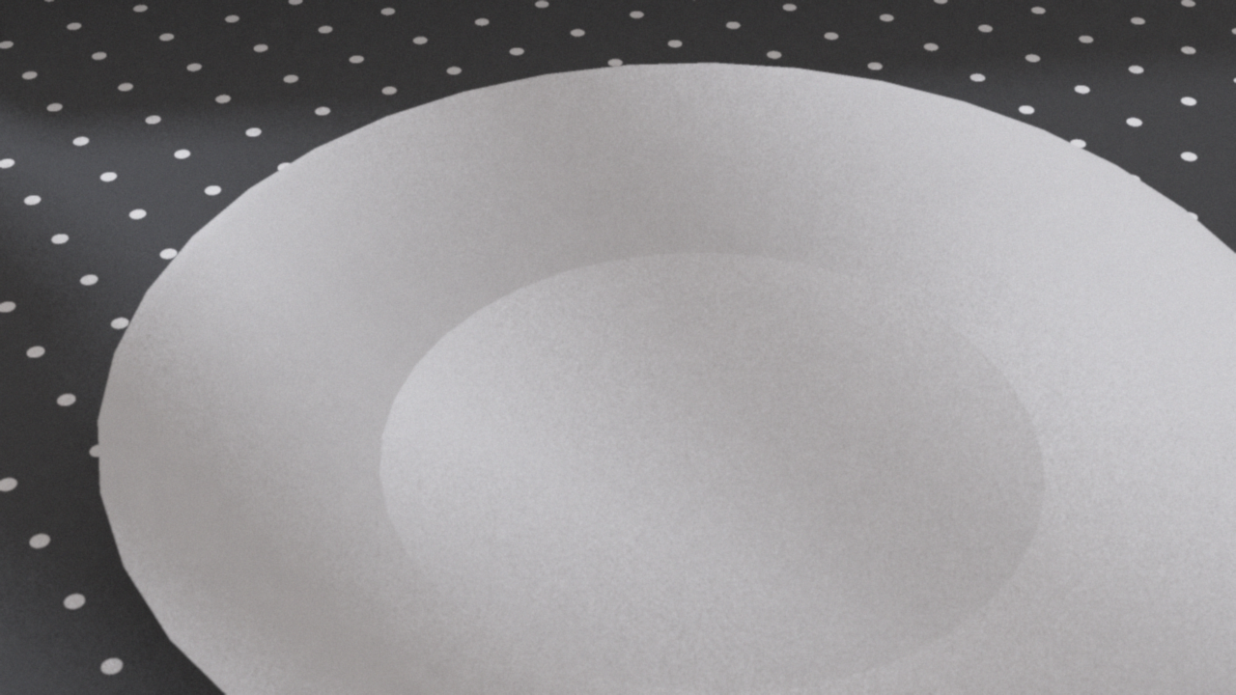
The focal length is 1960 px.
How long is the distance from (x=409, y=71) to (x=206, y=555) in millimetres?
145

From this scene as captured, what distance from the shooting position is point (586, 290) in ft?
0.99

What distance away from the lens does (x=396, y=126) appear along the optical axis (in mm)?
315

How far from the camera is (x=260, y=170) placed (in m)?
0.34

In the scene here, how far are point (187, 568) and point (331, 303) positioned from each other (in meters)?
0.06

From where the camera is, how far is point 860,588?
0.25 m

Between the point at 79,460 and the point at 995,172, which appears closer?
the point at 79,460

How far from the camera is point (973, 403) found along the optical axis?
0.28 meters

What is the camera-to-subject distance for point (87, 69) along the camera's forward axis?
0.36 metres

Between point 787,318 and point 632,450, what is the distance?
3.9 centimetres

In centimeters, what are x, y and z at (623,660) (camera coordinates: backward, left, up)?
(-24.3, -0.1, -3.9)

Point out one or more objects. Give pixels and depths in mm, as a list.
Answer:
- plate [688, 405]: 281 mm

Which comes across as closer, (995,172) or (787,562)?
(787,562)

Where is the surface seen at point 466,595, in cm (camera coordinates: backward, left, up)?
(-25.2, 1.9, -3.2)

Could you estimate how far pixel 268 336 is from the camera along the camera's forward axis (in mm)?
281

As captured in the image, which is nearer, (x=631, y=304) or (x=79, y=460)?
(x=79, y=460)

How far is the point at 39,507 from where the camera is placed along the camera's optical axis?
0.888 feet

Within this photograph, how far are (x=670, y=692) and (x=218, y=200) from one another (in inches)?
5.33
